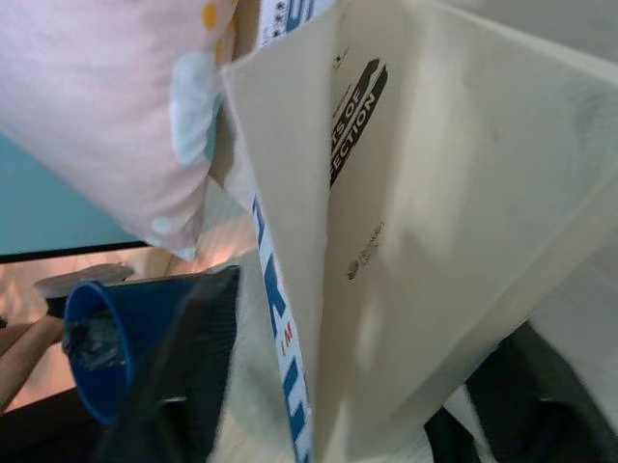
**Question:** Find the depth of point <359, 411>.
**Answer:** Around 0.087 m.

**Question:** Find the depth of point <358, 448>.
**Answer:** Around 0.088 m.

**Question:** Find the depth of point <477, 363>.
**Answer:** Around 0.074 m.

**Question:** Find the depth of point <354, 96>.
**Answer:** Around 0.132 m.

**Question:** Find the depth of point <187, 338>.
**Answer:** Around 0.075 m.

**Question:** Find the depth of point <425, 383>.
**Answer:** Around 0.077 m.

